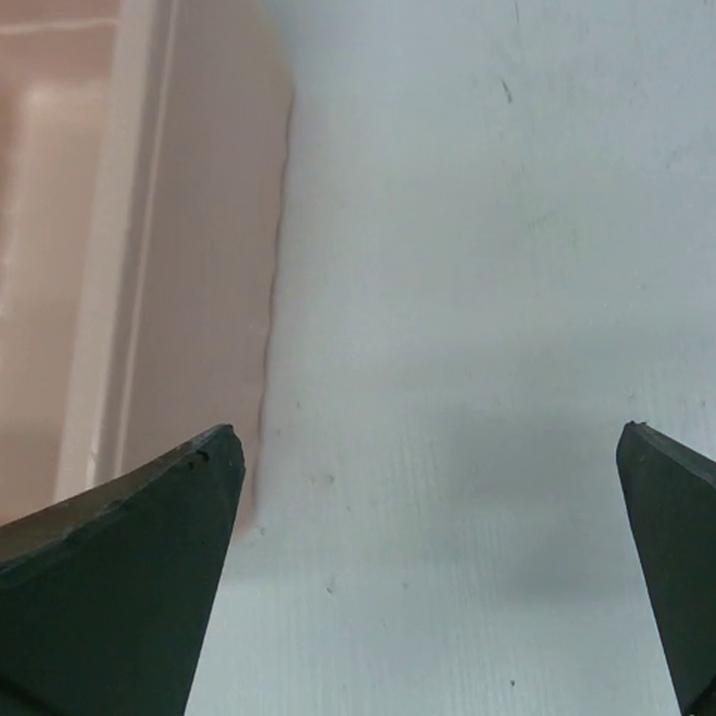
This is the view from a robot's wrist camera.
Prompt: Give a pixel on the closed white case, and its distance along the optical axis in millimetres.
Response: not in frame

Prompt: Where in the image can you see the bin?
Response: 208,224

